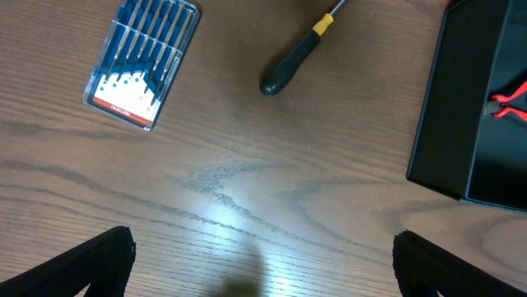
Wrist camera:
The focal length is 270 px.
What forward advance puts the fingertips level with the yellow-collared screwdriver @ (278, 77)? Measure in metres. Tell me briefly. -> Approx. 0.192 m.
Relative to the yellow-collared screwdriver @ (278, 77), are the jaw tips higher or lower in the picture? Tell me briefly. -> The jaw tips are lower in the picture.
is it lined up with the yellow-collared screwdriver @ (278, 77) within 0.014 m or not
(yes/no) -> No.
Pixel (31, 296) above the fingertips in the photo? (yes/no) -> No.
